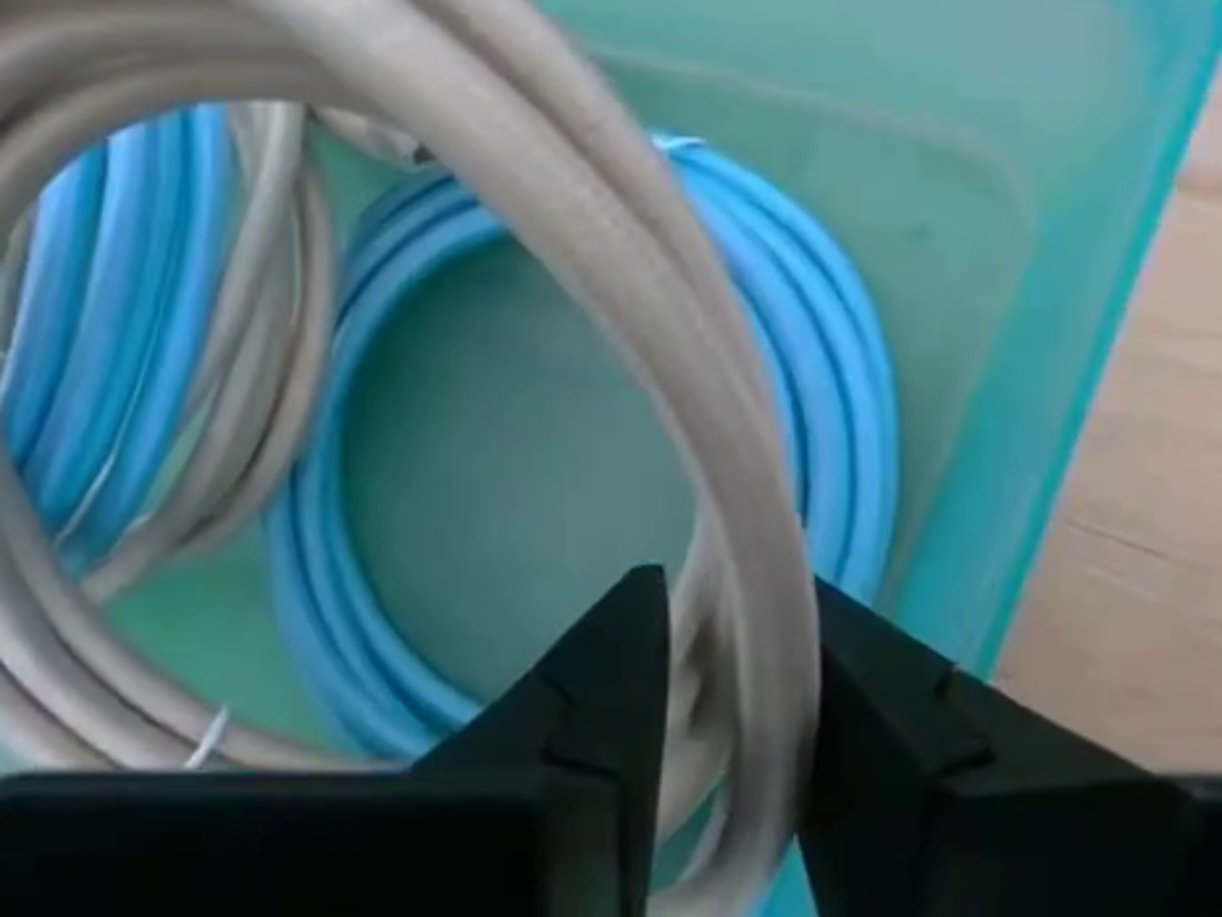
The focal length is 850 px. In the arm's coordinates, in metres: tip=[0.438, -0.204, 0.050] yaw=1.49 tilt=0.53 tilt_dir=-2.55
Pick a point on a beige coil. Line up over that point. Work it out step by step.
Beige coil: at (750, 603)
Spot straight below the gripper: (768, 568)
Offset right in the image ≈ 0.013 m, ignoring height (the point only appears left of the landing spot because of the viewpoint)
Offset up in the image ≈ 0.003 m
Image right, in the arm's axes = (cos(yaw), sin(yaw)) = (cos(1.49), sin(1.49)) = (0.081, 0.997)
Image up, in the arm's axes = (-sin(yaw), cos(yaw)) = (-0.997, 0.081)
Move = offset right · image right + offset up · image up = 0.013 · (0.081, 0.997) + 0.003 · (-0.997, 0.081) = (-0.002, 0.013) m
Goal = tip + move = (0.438, -0.204) + (-0.002, 0.013) = (0.436, -0.191) m
Distance to move = √((-0.002)² + 0.013²) = 0.013 m
Lined up already (within 0.02 m)? 0.013 < 0.02, so yes
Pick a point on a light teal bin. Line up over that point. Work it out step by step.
Light teal bin: at (1097, 235)
Spot straight below the gripper: (768, 568)
Offset right in the image ≈ 0.053 m
Offset up in the image ≈ 0.054 m
Image right, in the arm's axes = (cos(yaw), sin(yaw)) = (cos(1.49), sin(1.49)) = (0.081, 0.997)
Image up, in the arm's axes = (-sin(yaw), cos(yaw)) = (-0.997, 0.081)
Move = offset right · image right + offset up · image up = 0.053 · (0.081, 0.997) + 0.054 · (-0.997, 0.081) = (-0.050, 0.057) m
Goal = tip + move = (0.438, -0.204) + (-0.050, 0.057) = (0.388, -0.147) m
Distance to move = √((-0.050)² + 0.057²) = 0.076 m
Lined up already (within 0.02 m)? 0.076 ≥ 0.02, so no
